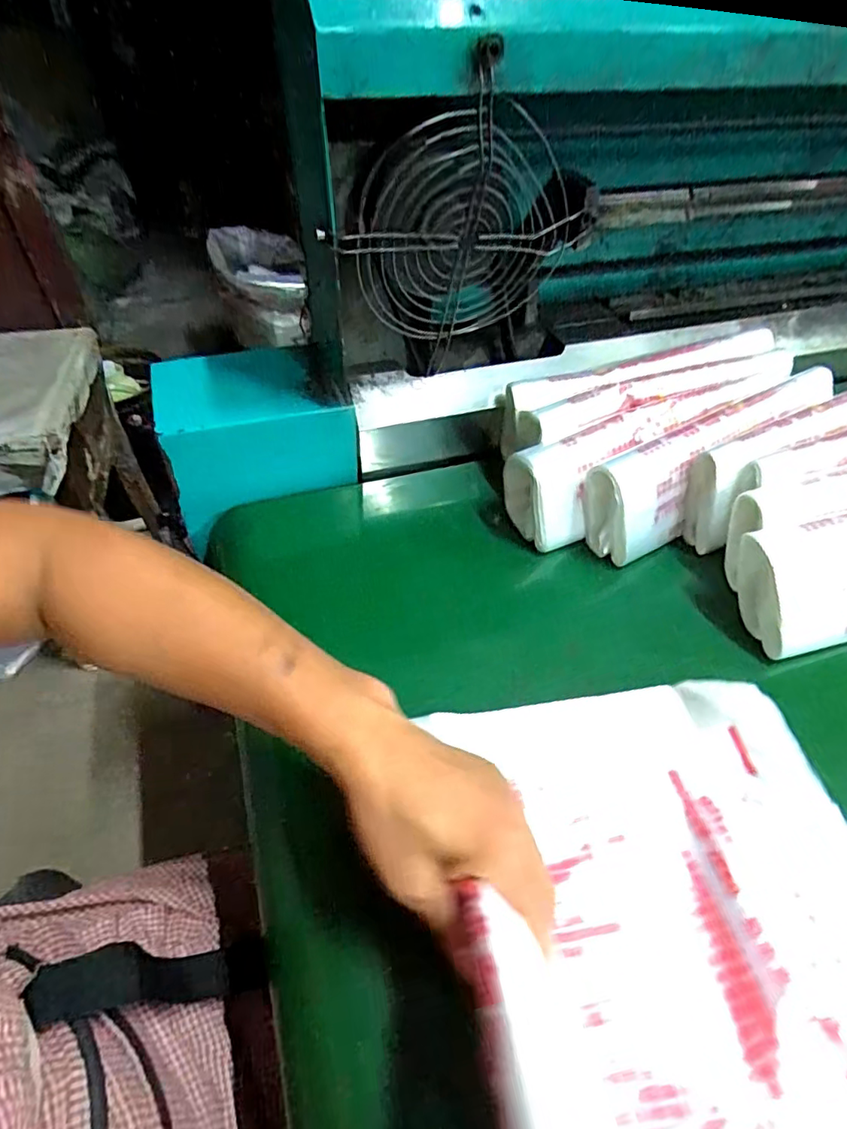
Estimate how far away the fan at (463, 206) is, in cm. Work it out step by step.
Edges: (486, 35), (483, 366)
True span ~ 26.1 cm
Apparent span = sqrt((486 - 483)**2 + (366 - 35)**2) = 331 px
Focal length ~ 560 px
Depth = focal length * true span / apparent span = 560 * 26.1 / 331 = 44.2 cm
